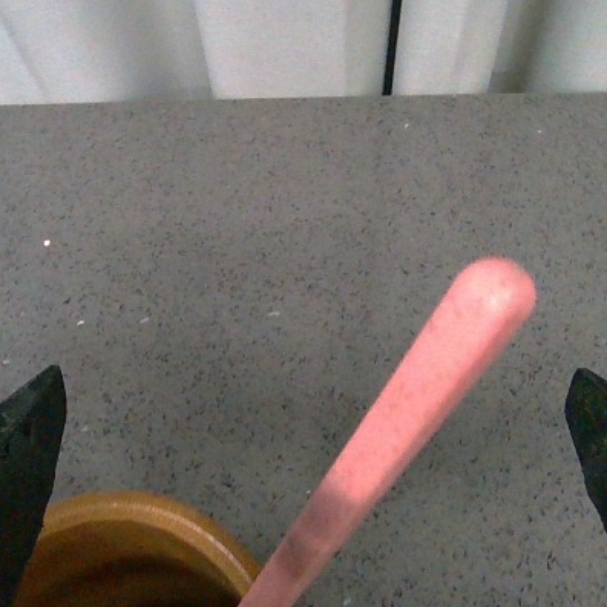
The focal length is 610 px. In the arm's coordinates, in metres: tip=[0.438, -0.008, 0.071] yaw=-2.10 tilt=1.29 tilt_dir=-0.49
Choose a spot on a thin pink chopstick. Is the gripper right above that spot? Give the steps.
Thin pink chopstick: at (488, 304)
Spot straight below the gripper: below the picture
Offset right in the picture ≈ 0.019 m
Offset up in the picture ≈ -0.019 m, after correcting for the viewing angle (in raw pixels, the point is above the landing spot)
Picture right, in the arm's axes = (cos(yaw), sin(yaw)) = (cos(-2.10), sin(-2.10)) = (-0.505, -0.863)
Picture up, in the arm's axes = (-sin(yaw), cos(yaw)) = (0.863, -0.505)
Move = offset right × picture right + offset up × picture up = 0.019 × (-0.505, -0.863) + (-0.019) × (0.863, -0.505) = (-0.026, -0.007) m
Goal = tip + move = (0.438, -0.008) + (-0.026, -0.007) = (0.412, -0.015) m
Distance to move = √((-0.026)² + (-0.007)²) = 0.027 m
Lined up (within 0.02 m)? 0.027 ≥ 0.02, so no
